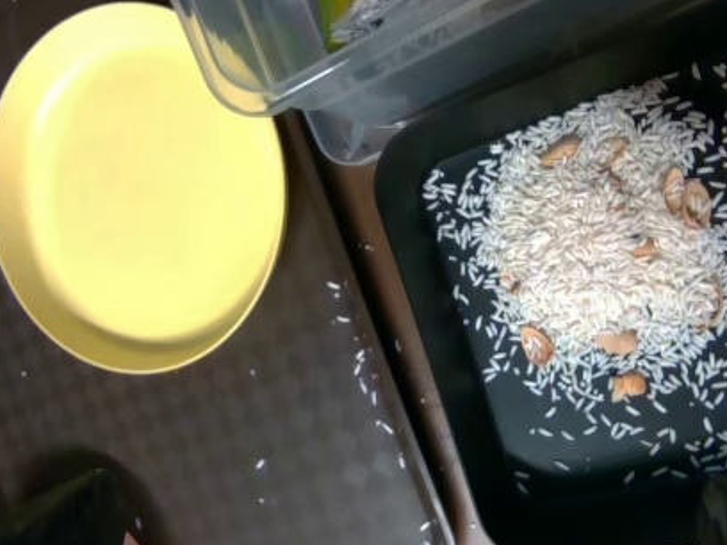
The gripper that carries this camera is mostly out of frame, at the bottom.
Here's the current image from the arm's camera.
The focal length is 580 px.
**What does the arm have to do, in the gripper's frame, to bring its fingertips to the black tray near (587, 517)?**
8.2 cm to the right, 11.9 cm down and 12.5 cm forward

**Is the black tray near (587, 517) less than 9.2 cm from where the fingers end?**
No

